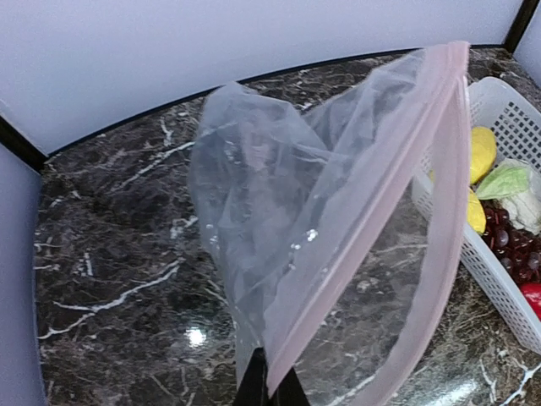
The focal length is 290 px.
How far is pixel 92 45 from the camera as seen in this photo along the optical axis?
353 mm

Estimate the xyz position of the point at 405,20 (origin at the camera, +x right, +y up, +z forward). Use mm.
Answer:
(276, 356, 440)

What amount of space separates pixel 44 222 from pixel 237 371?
1.352 ft

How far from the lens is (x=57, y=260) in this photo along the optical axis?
381 millimetres

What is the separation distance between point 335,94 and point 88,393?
1.938ft

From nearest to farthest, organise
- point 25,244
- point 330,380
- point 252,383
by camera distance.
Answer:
point 252,383 < point 330,380 < point 25,244

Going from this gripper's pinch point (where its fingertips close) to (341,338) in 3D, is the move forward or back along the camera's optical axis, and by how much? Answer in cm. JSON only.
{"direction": "forward", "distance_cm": 20.5}

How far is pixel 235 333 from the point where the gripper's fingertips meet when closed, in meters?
0.241

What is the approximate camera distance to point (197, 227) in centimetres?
37.5

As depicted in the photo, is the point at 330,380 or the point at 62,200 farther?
the point at 62,200

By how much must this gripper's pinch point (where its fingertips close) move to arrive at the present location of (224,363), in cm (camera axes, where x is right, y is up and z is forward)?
(-4.7, -13.0, 20.7)

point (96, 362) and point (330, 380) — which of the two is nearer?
point (330, 380)

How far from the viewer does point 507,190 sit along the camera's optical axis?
0.260 metres

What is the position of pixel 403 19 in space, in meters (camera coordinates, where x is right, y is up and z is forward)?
(0.271, 0.357, 0.436)

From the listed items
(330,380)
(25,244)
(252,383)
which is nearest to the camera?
(252,383)

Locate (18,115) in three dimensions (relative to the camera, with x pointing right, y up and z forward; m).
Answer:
(-0.469, 0.169, 0.398)

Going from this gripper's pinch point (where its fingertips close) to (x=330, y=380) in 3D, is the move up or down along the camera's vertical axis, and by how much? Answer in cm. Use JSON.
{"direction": "down", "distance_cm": 14.3}

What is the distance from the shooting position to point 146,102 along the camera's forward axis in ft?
1.610

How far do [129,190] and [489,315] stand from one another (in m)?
0.541

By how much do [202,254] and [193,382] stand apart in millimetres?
162

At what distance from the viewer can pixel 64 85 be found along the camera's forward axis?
1.287 ft

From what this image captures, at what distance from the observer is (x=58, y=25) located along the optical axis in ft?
0.984

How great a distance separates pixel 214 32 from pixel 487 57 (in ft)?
1.971

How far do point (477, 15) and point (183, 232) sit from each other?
2.442 feet

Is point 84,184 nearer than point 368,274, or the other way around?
point 368,274

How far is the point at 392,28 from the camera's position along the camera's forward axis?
17.90 inches

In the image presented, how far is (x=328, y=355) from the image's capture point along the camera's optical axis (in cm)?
29.1
